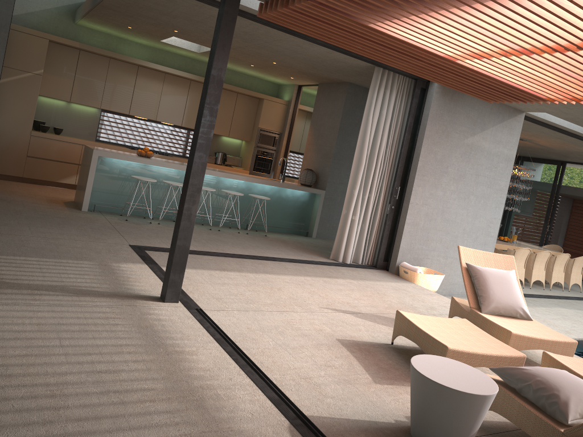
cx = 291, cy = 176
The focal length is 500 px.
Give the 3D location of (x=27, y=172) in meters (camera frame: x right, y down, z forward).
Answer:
(-4.53, -0.06, 8.61)

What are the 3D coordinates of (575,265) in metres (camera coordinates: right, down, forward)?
(6.45, 2.02, 11.41)

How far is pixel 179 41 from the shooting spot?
9.30 metres

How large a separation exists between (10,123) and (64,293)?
5.73 meters

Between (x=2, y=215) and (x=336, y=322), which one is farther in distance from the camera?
(x=2, y=215)

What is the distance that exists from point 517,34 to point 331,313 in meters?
3.00

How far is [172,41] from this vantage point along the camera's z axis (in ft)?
30.3

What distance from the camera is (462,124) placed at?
7818 millimetres

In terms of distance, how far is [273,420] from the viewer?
2619 millimetres

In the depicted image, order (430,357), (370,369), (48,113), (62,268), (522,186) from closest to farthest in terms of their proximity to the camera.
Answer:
(430,357)
(370,369)
(62,268)
(48,113)
(522,186)

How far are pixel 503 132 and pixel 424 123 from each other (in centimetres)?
175

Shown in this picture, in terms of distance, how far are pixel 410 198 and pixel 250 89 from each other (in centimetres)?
510

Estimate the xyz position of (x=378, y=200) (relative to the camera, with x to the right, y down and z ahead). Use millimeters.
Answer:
(1334, 362, 7682)

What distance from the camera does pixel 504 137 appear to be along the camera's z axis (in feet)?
27.5

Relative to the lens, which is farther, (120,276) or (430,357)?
(120,276)

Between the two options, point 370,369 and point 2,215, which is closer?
point 370,369

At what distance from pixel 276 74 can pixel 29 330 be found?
7.74 meters

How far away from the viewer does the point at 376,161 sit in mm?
7550

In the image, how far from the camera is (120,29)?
8797 mm

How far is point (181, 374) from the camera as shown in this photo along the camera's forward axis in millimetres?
2906

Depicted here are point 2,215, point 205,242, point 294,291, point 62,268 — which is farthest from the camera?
point 205,242

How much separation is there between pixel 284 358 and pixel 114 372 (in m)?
1.20

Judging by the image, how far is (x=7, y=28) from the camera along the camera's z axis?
6.44 m
